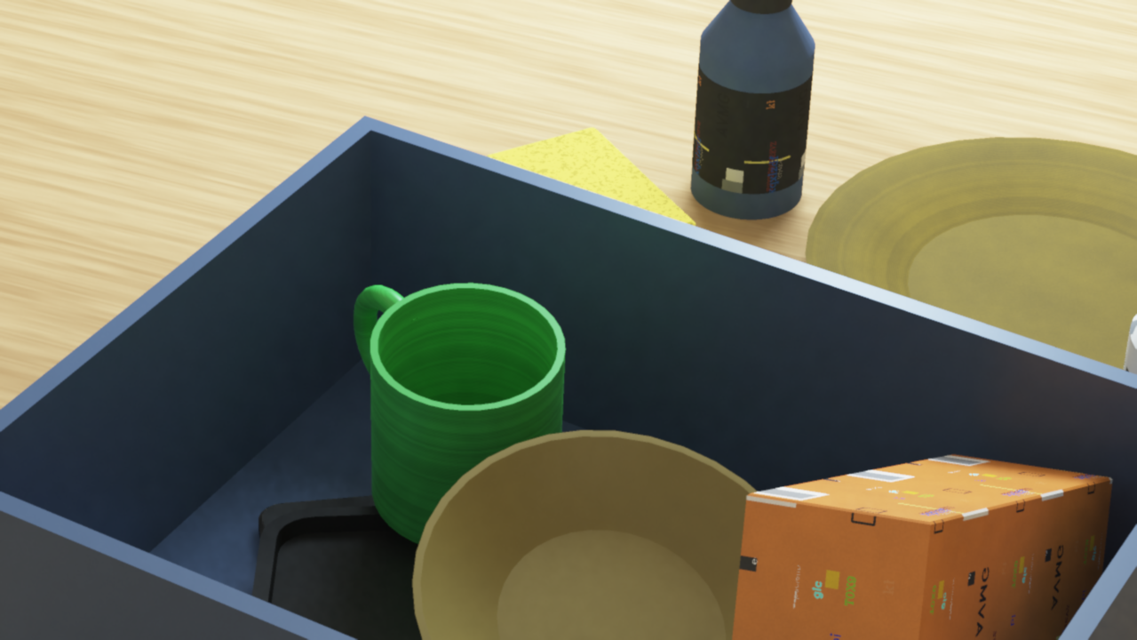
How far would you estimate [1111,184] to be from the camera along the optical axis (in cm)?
150.9

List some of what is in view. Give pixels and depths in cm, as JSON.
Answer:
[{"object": "mug", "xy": [452, 367], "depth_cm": 127.3}]

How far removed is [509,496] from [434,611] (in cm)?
6.4

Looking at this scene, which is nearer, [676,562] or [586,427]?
[676,562]

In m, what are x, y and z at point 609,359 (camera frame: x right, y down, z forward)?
(0.018, 0.017, 1.320)

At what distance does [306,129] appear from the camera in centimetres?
155.1

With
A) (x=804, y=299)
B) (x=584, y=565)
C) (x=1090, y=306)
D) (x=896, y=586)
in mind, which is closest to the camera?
(x=896, y=586)

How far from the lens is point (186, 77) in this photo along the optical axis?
1588mm

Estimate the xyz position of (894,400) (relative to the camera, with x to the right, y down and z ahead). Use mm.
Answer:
(133, 33, 1251)

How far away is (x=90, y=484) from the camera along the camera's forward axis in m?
1.210

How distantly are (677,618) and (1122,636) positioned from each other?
16.5 cm

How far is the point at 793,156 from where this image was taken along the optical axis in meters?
1.485

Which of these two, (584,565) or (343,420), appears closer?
(584,565)

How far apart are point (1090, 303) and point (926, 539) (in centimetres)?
44.9

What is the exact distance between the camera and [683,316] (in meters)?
1.287

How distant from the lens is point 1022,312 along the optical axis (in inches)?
56.34

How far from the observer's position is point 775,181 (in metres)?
1.486

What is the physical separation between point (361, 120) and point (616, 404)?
0.166 metres
